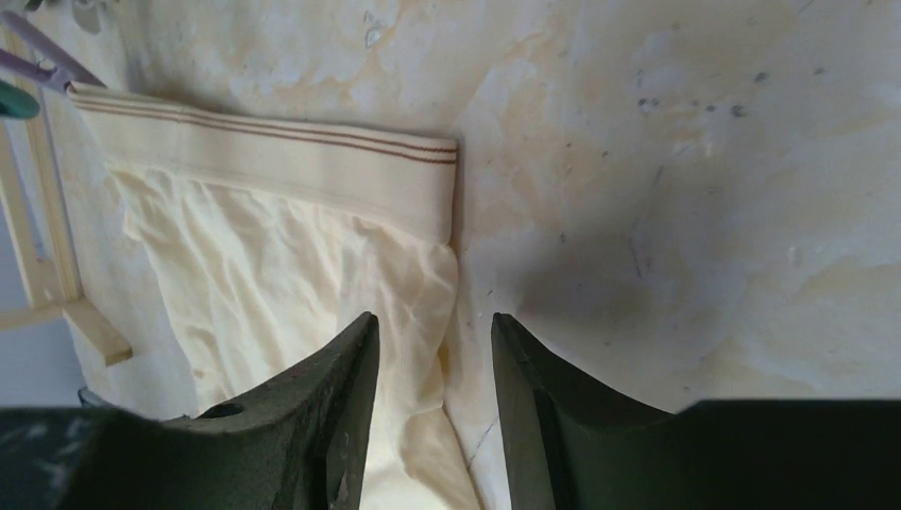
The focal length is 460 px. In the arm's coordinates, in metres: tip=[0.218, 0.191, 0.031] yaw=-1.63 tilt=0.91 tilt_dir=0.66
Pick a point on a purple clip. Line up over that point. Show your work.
Purple clip: at (54, 79)
Where the gripper would land: (476, 305)
Error right in the image ≈ -0.257 m
Error up in the image ≈ 0.091 m
Image right, in the arm's axes = (cos(yaw), sin(yaw)) = (cos(-1.63), sin(-1.63)) = (-0.059, -0.998)
Image up, in the arm's axes = (-sin(yaw), cos(yaw)) = (0.998, -0.059)
Move = error right * image right + error up * image up = -0.257 * (-0.059, -0.998) + 0.091 * (0.998, -0.059) = (0.106, 0.251) m
New position = tip + move = (0.218, 0.191) + (0.106, 0.251) = (0.324, 0.442) m
Length of the move = sqrt(0.106^2 + 0.251^2) = 0.272 m
Already lined up (within 0.02 m)? 0.272 >= 0.02, so no
